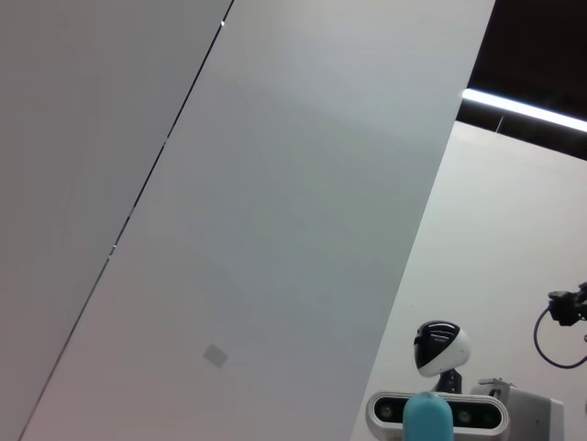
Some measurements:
depth from camera for the spot at pixel column 489, row 162
No need to be exact.
about 336 cm
depth from camera for the spot at pixel column 86, row 173
No need to be exact.
about 68 cm
depth from camera for the spot at pixel column 149, row 367
No need to be exact.
about 76 cm
depth from camera for the spot at pixel column 341, row 396
No need to be exact.
about 74 cm
depth from camera for the spot at pixel column 419, row 78
No need to be exact.
about 87 cm
depth from camera for the spot at pixel column 360, row 67
No need to be exact.
about 88 cm
Give me the direct distance from the spot at pixel column 149, row 367 to the spot at pixel column 419, row 78. No need to be exact.
about 59 cm
How far apart, point to point, are the spot at pixel column 360, row 67 and the spot at pixel column 160, row 152? No need to be exact.
about 34 cm
